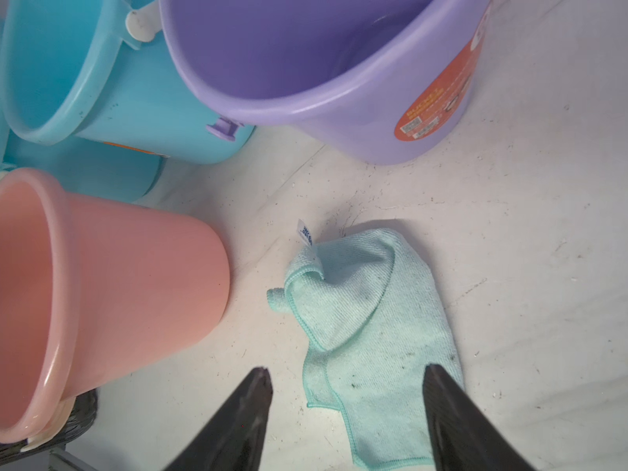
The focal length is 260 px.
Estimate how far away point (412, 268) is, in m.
0.252
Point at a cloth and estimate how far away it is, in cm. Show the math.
Position in the image: (371, 326)
Edge pixels: (303, 366), (445, 313)
Apparent size = √((445 − 303)² + (366 − 313)²) = 152 px
Physical size ≈ 16.4 cm
Depth = focal length × physical size / apparent size = 260 × 16.4 / 152 = 28.1 cm
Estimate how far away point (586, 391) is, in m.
0.205
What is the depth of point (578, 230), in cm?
21.2
